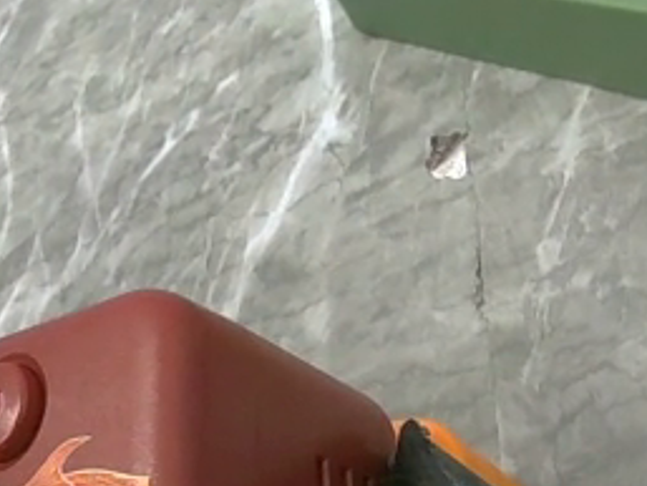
### camera to pixel x=567, y=444 distance pls
Answer in metres. Digits only.
0.218

### Looking at this photo, is pixel x=182, y=326 farther from the camera than pixel x=268, y=255? Return a boolean.
false

### Distance of pixel x=99, y=8 from the lens? Answer in metres. Digits only.
0.430

